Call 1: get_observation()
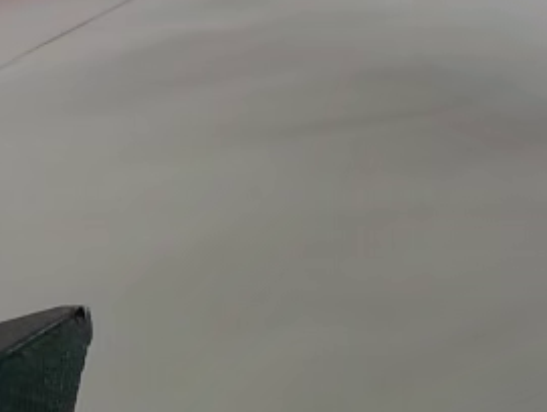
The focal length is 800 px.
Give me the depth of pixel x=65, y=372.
~0.09 metres
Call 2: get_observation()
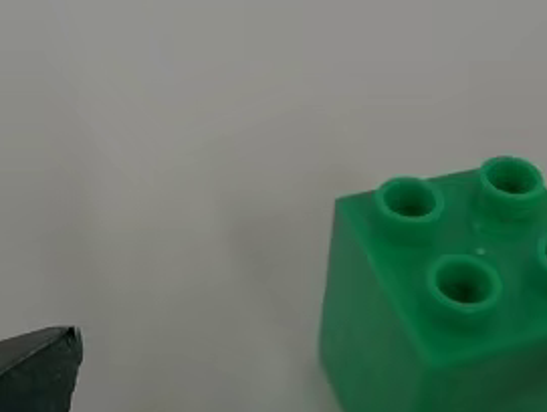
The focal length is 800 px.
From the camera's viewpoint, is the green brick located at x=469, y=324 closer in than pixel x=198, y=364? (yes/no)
yes
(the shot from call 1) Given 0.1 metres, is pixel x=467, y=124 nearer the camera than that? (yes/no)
no
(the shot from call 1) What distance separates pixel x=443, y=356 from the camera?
~0.19 metres
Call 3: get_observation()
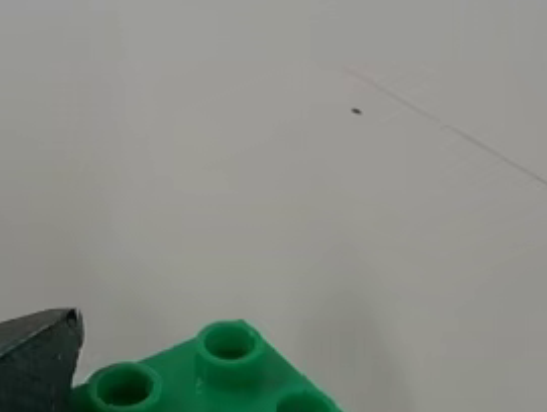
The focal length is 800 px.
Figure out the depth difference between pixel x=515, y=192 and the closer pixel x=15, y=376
~0.16 metres
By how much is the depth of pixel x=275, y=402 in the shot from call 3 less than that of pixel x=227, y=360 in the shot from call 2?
0.04 metres
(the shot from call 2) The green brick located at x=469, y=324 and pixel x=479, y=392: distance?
~0.01 metres
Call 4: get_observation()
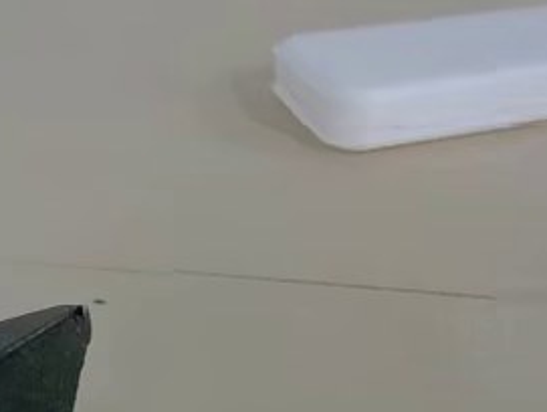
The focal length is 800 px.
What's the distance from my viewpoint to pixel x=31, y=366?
~0.08 metres
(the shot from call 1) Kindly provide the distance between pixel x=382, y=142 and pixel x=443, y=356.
~0.13 metres
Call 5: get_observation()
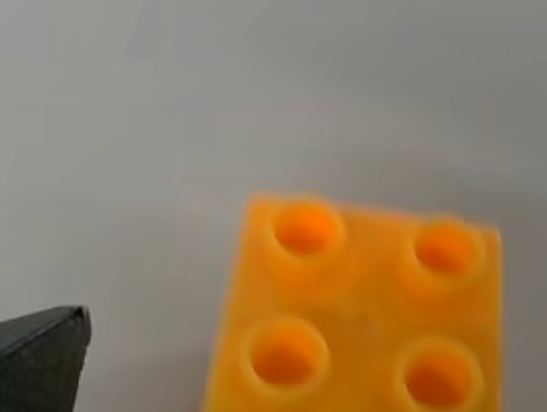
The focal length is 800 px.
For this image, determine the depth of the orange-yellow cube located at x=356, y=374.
~0.09 metres
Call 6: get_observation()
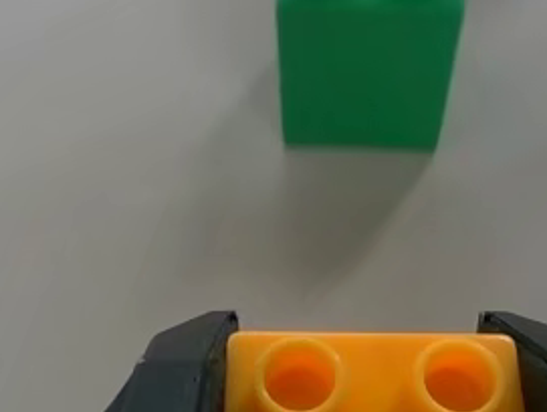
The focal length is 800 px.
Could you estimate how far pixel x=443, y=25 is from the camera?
~0.13 metres
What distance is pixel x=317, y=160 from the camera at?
~0.16 metres
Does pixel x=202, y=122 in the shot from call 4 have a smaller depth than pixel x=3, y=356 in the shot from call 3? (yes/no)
no
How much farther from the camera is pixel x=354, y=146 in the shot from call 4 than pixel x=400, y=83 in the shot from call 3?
0.09 metres
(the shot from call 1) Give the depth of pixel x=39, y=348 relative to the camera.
~0.08 metres
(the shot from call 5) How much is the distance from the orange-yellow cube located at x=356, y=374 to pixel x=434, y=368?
~0.01 metres
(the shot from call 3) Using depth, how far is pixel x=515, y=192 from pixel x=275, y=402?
~0.16 metres
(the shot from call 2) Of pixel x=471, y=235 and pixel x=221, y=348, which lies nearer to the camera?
pixel x=471, y=235
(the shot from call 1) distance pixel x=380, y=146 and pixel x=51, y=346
~0.23 metres
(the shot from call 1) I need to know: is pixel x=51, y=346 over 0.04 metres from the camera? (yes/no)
yes
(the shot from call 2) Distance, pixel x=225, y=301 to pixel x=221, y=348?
~0.01 metres
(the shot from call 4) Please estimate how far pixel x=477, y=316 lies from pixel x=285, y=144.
~0.15 metres
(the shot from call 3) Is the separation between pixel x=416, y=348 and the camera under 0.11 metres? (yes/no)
no
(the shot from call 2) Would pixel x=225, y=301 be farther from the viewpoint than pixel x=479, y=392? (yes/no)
yes
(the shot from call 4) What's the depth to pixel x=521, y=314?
~0.27 metres
